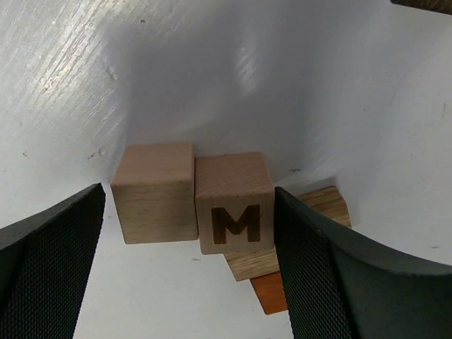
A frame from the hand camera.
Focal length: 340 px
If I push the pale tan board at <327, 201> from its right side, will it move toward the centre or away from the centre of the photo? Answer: toward the centre
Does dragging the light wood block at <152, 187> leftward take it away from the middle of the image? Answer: yes
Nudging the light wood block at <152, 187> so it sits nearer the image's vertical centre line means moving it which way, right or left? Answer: right
